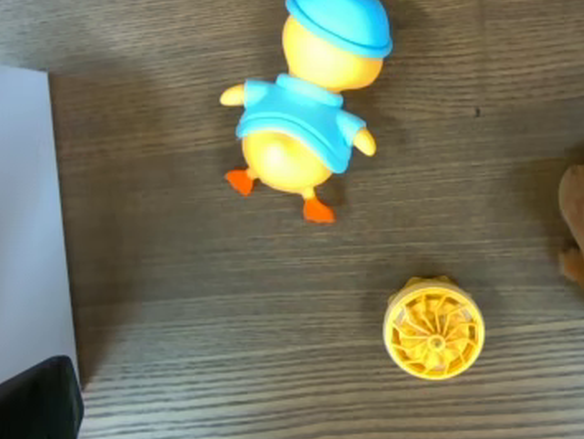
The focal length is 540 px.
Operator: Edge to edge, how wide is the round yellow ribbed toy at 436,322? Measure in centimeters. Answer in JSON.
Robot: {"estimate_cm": 5.0}
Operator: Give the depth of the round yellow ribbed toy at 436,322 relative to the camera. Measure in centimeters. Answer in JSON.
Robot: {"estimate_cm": 26.9}
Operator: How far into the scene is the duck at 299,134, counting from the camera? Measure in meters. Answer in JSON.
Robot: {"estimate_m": 0.244}
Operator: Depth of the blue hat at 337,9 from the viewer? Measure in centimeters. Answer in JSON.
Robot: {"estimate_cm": 24.0}
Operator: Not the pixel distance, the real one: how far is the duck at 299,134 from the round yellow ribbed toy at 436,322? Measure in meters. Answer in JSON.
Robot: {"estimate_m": 0.116}
